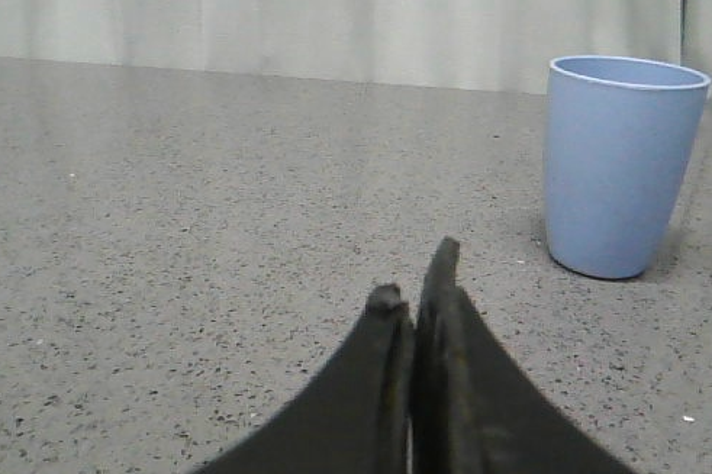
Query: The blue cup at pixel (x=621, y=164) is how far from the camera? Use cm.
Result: approx. 34.0cm
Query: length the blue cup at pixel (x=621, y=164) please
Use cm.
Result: approx. 12.4cm
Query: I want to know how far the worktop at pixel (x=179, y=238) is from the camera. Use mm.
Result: approx. 384mm
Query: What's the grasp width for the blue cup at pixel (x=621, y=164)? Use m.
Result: approx. 0.070m
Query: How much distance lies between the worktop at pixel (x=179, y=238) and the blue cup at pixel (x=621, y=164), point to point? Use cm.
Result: approx. 23.4cm
